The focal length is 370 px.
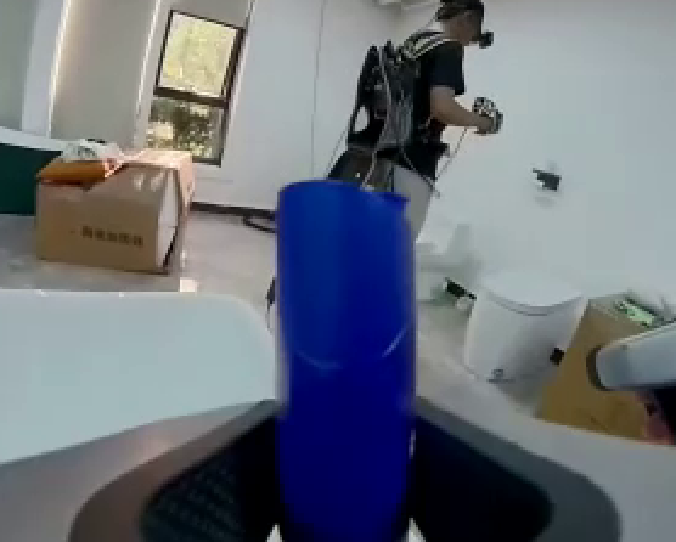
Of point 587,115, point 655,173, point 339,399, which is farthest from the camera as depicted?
point 587,115

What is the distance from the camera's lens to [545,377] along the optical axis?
200.2cm

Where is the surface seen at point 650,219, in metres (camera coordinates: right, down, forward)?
(1.793, -0.246, 1.704)

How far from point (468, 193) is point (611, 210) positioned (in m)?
1.16

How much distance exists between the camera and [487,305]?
1796mm

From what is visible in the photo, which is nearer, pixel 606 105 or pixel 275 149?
pixel 606 105

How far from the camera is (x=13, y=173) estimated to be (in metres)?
2.04

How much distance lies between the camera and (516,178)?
2461 millimetres

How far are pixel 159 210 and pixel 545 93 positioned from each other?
2.64 metres

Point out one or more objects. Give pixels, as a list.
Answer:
- blue bottle (344, 436)

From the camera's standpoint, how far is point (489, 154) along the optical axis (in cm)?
264.4

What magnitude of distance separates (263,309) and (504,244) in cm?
178.4

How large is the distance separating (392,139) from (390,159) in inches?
3.33

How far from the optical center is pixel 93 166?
1.72 m

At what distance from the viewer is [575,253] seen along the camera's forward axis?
2.12 m

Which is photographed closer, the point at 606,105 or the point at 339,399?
the point at 339,399

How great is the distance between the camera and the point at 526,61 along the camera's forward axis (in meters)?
2.29

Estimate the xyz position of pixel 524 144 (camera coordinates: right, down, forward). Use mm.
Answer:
(1361, -900, 2383)
